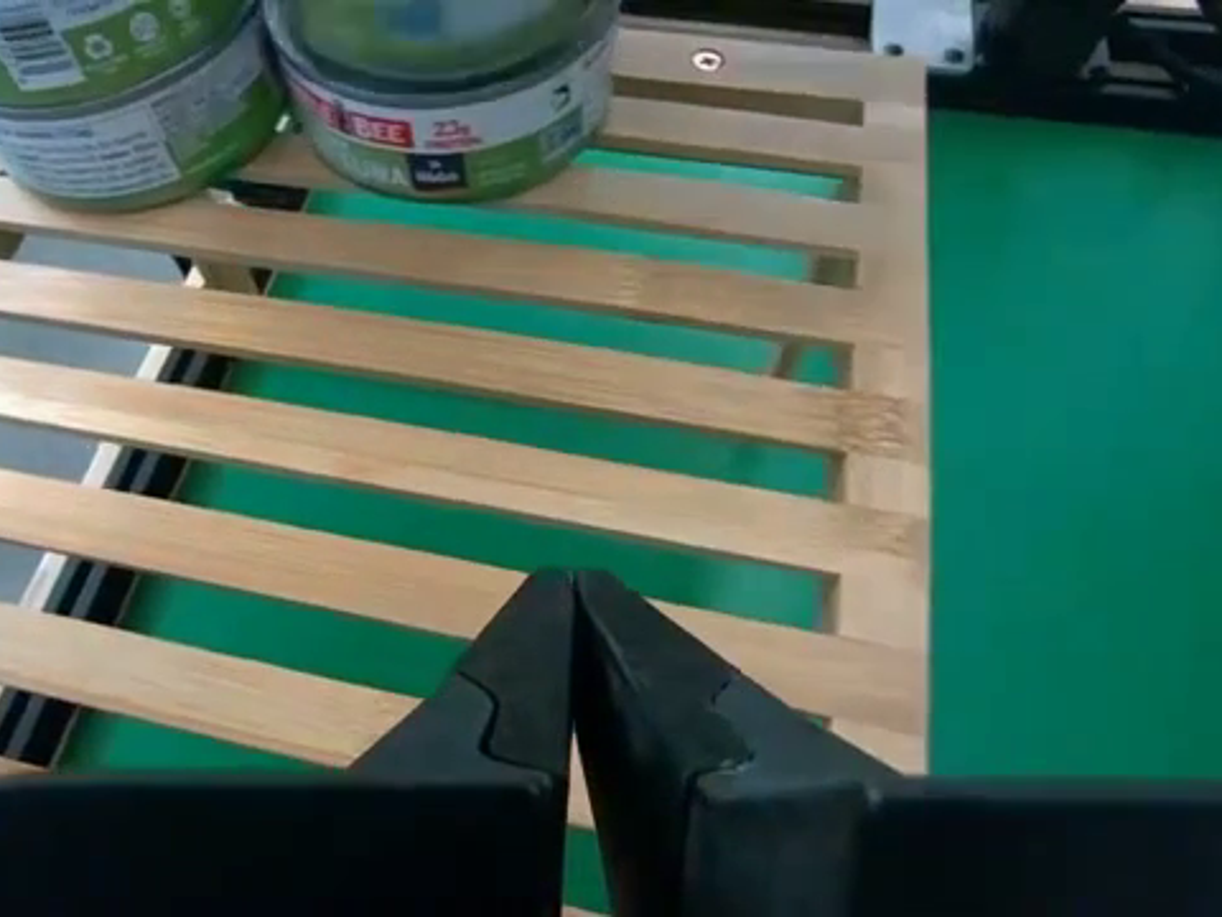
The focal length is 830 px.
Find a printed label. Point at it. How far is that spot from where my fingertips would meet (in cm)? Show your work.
Where the fingertips would meet: at (579, 611), depth ≈ 11.0 cm
Printed label: at (477, 149), depth ≈ 17.9 cm
Forward = object depth - fingertip depth = 17.9 - 11.0 = 6.9 cm
Right of the fingertips ≈ -1.6 cm
Down from the fingertips ≈ -8.8 cm
Total distance = √(forward² + right² + down²) = √(6.9² + (-1.6)² + (-8.8)²) = 11.3 cm
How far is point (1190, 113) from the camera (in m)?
0.42
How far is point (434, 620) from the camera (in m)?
0.16
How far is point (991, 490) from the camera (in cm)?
34.0
